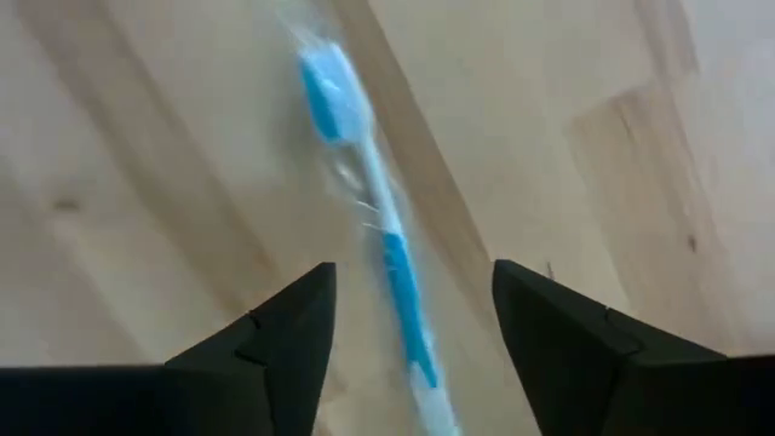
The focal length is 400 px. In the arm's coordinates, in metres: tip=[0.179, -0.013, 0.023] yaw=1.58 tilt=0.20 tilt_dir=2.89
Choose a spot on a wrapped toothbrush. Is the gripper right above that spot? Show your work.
Wrapped toothbrush: pixel (377, 242)
Spot straight below the gripper: (409, 248)
Offset right in the image ≈ -0.012 m
Offset up in the image ≈ 0.002 m
Image right, in the arm's axes = (cos(yaw), sin(yaw)) = (cos(1.58), sin(1.58)) = (-0.009, 1.000)
Image up, in the arm's axes = (-sin(yaw), cos(yaw)) = (-1.000, -0.009)
Move = offset right · image right + offset up · image up = -0.012 · (-0.009, 1.000) + 0.002 · (-1.000, -0.009) = (-0.002, -0.012) m
Goal = tip + move = (0.179, -0.013) + (-0.002, -0.012) = (0.177, -0.025) m
Length of the move = √((-0.002)² + (-0.012)²) = 0.012 m
Lined up (within 0.02 m)? 0.012 < 0.02, so yes
